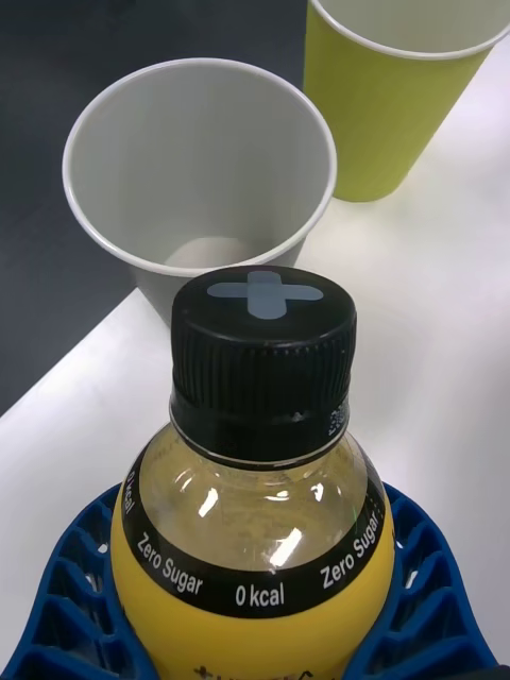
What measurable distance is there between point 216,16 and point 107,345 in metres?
1.940

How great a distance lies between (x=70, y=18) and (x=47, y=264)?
123.1cm

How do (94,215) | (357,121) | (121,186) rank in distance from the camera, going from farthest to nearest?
(357,121)
(121,186)
(94,215)

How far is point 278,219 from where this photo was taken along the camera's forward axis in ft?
1.521

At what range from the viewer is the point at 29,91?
1.645m

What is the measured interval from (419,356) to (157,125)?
0.385 m

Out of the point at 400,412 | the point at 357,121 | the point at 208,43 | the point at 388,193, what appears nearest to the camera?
the point at 357,121

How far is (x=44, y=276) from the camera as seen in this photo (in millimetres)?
1340

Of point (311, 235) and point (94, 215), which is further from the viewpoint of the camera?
point (311, 235)

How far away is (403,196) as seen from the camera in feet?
1.939

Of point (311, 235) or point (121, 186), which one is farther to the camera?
point (311, 235)

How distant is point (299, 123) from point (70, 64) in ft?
6.025

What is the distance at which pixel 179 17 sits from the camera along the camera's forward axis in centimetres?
181.0

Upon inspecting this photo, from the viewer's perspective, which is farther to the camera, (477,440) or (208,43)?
(208,43)

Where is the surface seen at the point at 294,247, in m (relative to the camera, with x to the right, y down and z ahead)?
(0.030, -0.068, 0.299)

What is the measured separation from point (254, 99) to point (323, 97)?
126 millimetres

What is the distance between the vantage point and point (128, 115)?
0.359 meters

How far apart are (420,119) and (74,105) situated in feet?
5.339

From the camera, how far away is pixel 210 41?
5.747 feet

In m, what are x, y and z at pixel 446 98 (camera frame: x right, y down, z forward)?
(0.197, -0.248, 0.421)

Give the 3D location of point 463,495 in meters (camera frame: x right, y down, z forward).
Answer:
(0.232, 0.169, 0.457)

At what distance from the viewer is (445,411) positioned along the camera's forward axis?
0.488 meters

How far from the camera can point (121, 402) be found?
1.574ft
